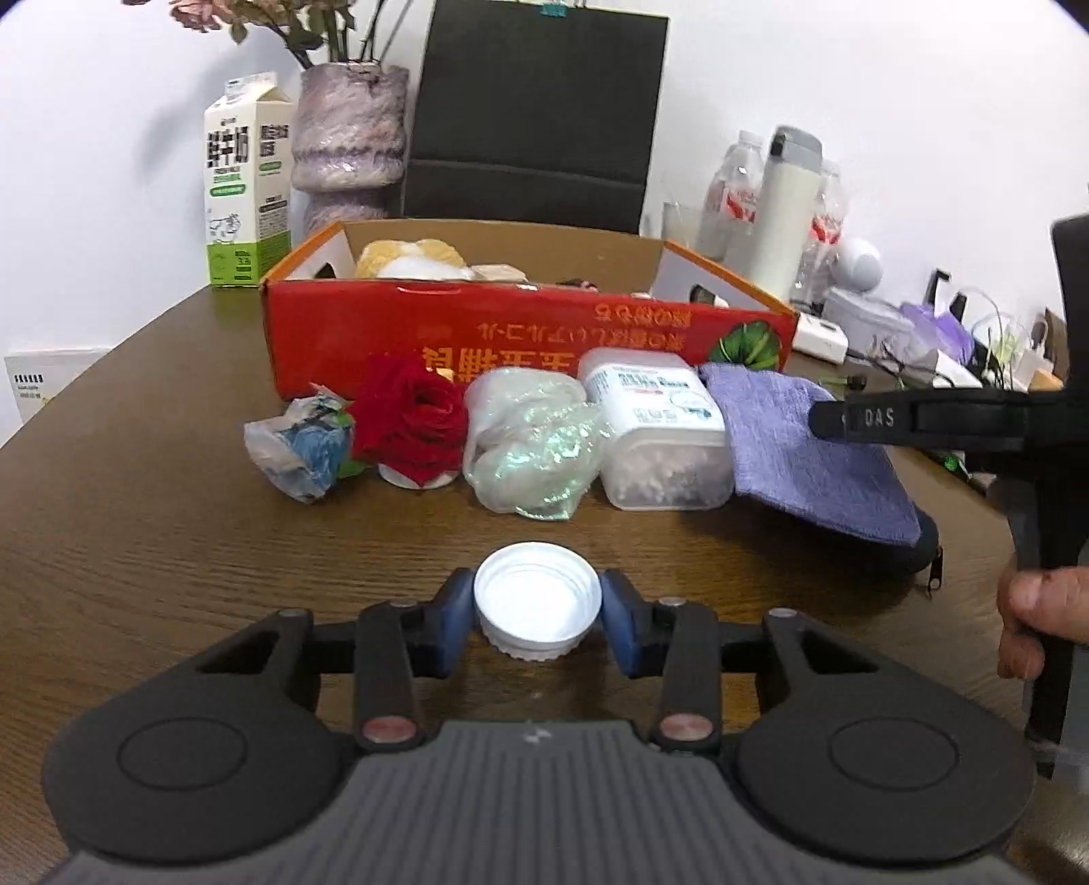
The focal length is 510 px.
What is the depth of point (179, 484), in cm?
20.0
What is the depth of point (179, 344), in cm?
32.8
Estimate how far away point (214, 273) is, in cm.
44.4
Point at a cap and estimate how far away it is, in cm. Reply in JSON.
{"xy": [536, 602], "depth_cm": 14.8}
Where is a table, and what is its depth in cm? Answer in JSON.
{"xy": [170, 545], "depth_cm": 16.9}
